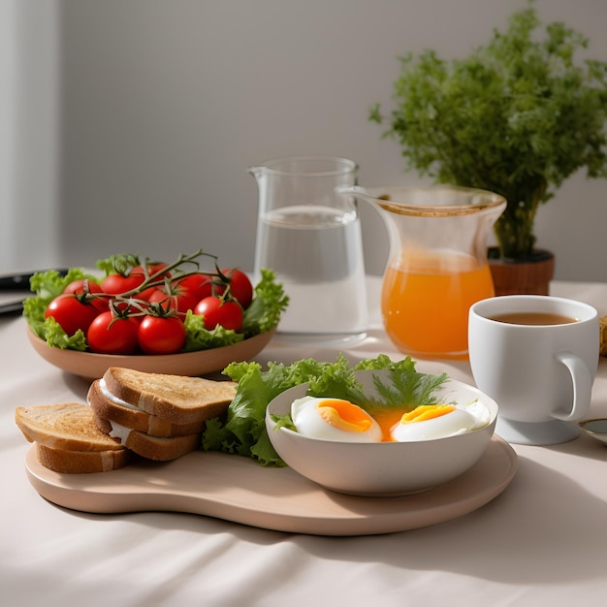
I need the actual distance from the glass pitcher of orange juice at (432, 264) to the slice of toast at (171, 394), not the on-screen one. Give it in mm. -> roughly 308mm
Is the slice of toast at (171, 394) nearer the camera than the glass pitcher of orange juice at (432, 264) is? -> Yep
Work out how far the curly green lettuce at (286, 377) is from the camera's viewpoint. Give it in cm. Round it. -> About 100cm from the camera.
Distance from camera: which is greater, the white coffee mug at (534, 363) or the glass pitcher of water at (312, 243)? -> The glass pitcher of water is more distant.
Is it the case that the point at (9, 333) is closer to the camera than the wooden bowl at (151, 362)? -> Nope
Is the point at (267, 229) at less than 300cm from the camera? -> Yep
